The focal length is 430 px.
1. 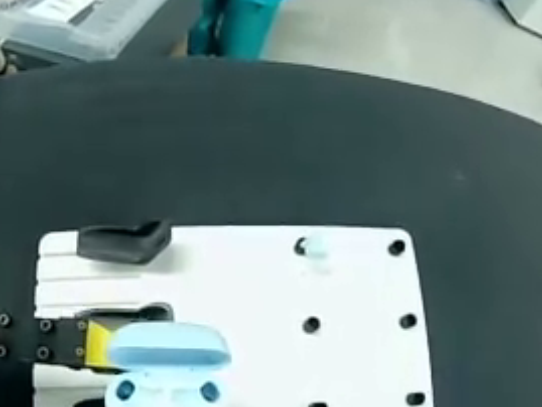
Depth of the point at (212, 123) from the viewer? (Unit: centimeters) 37.6
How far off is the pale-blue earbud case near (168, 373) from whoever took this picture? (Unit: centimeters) 15.1
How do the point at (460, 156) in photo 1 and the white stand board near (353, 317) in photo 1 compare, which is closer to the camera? white stand board near (353, 317) in photo 1
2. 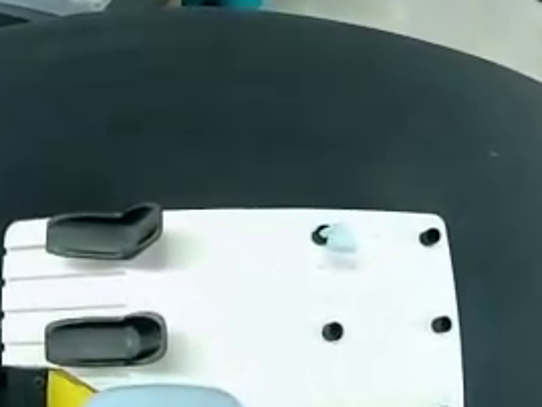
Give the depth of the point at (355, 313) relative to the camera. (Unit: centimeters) 25.6
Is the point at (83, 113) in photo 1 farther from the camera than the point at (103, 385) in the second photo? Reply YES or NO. YES
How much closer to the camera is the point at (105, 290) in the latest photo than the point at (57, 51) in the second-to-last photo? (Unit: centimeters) 32.0
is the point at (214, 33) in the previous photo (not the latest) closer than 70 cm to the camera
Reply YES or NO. NO
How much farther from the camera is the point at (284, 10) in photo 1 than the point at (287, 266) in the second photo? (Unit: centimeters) 143.2
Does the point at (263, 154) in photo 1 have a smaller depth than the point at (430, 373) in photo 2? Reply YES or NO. NO
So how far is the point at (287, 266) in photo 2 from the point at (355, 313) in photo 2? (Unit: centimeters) 5.2
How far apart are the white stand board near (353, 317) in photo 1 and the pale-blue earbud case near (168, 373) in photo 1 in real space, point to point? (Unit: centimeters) 18.8
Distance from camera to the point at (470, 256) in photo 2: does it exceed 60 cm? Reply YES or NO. NO
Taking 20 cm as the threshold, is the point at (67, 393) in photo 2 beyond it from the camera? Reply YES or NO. NO
